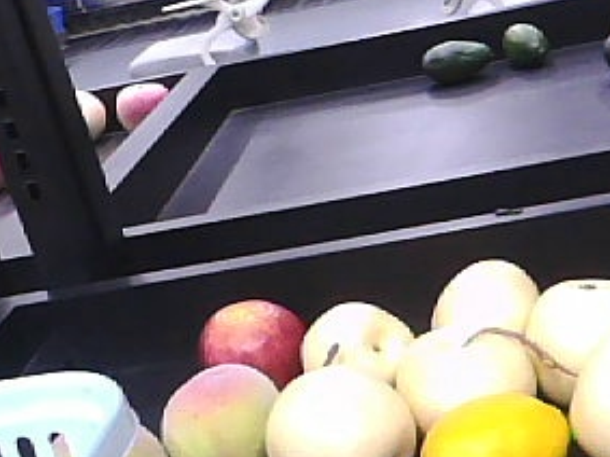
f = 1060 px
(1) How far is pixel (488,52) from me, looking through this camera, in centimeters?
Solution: 149 centimeters
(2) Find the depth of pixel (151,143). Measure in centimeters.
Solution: 124 centimeters
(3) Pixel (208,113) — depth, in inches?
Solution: 59 inches
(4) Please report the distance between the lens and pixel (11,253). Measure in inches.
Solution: 40 inches
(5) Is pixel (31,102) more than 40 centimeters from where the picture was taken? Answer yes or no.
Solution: yes
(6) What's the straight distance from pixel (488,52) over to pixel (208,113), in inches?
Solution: 16 inches
